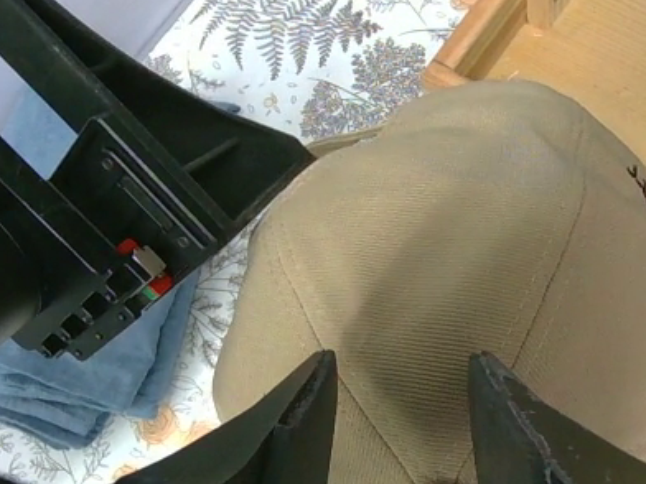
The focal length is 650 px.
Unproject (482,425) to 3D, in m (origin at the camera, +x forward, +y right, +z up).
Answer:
(0.118, 0.030, -0.035)

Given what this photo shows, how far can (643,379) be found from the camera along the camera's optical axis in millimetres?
167

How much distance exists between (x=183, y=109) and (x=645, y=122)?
302 mm

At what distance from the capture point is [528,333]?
0.153m

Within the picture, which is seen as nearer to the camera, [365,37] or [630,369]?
[630,369]

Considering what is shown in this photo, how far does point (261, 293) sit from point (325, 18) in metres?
0.372

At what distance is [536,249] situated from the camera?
0.156 metres

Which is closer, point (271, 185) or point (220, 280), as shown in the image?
point (271, 185)

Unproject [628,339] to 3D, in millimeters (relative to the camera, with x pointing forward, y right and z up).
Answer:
(165, 83, -26)

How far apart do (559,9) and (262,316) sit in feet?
1.173

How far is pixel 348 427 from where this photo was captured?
0.495ft

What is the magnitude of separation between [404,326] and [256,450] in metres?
0.071

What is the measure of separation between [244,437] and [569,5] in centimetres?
43.2

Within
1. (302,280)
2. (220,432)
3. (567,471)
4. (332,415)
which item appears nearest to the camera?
(567,471)

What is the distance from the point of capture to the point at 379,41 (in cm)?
47.9

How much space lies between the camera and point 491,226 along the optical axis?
6.12 inches

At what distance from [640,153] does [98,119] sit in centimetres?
32.8

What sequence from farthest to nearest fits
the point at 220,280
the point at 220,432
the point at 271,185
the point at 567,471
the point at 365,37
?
the point at 365,37 → the point at 220,280 → the point at 271,185 → the point at 220,432 → the point at 567,471

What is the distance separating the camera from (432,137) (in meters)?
0.176

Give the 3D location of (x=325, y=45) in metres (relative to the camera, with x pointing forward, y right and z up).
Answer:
(0.492, 0.003, 0.146)

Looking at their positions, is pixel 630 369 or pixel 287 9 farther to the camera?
pixel 287 9

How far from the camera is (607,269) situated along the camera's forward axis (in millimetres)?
163

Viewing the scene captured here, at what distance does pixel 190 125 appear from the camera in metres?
0.226
